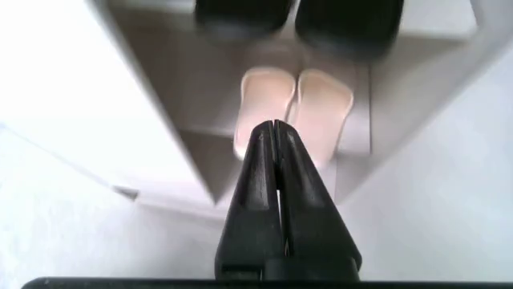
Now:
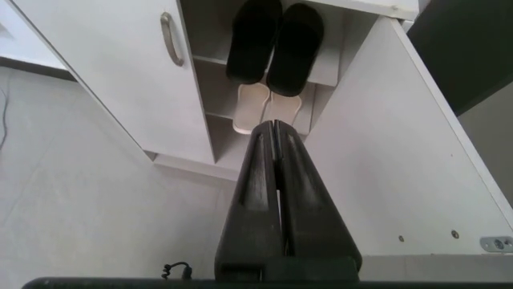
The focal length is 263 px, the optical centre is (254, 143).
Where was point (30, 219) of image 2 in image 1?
out of view
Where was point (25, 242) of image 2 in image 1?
out of view
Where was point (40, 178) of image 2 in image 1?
out of view
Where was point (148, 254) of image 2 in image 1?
out of view
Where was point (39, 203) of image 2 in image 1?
out of view
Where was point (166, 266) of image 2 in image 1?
out of view
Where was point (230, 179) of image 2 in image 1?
hidden
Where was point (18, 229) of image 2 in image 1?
out of view
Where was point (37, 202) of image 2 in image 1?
out of view
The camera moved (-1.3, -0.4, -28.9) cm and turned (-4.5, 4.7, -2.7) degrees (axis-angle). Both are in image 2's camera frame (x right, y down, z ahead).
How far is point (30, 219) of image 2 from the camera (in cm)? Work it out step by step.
In image 1: out of view, so can't triangulate
Depth ≈ 102.0 cm
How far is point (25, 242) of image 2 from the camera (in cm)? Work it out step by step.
In image 1: out of view, so can't triangulate
Depth ≈ 99.7 cm
